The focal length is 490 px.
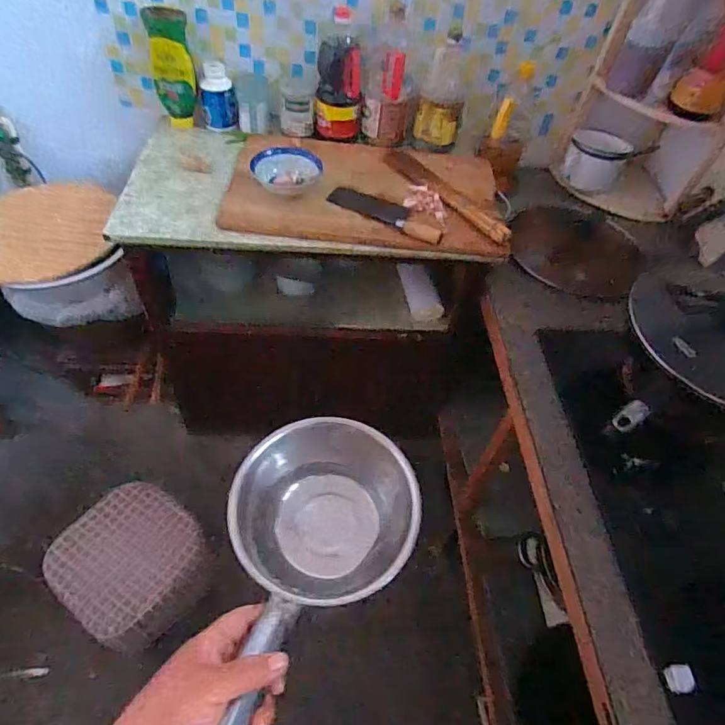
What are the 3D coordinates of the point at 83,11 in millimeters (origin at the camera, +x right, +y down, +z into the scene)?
(-706, -887, 1229)

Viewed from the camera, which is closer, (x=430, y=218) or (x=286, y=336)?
(x=430, y=218)

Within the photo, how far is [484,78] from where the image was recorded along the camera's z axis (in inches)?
45.32

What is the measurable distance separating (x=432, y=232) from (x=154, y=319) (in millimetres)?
658

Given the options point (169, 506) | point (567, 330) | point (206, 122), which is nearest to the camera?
point (567, 330)

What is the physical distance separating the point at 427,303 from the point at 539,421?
0.512 metres

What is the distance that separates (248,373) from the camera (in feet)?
4.180

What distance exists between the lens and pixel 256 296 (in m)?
1.199

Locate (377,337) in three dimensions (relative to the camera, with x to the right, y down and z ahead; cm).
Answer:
(3.9, -6.8, 128.9)

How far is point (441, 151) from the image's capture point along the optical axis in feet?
3.772

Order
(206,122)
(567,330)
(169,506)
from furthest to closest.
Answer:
(206,122) > (169,506) > (567,330)

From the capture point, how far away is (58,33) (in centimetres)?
124.4

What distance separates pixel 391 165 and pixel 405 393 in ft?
1.876

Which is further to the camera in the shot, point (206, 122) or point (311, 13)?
point (206, 122)

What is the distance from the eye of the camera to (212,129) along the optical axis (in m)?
1.184

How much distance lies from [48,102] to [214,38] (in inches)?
21.50

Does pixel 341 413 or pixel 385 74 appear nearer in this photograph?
pixel 385 74

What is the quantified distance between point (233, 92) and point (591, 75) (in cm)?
83.7

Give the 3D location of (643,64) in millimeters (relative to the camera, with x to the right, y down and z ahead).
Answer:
(598, -634, 1035)

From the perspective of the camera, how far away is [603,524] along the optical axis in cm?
71.2

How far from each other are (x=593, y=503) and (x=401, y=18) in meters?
1.024

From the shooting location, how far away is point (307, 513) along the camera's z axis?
0.521 metres

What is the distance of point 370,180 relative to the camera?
3.480ft
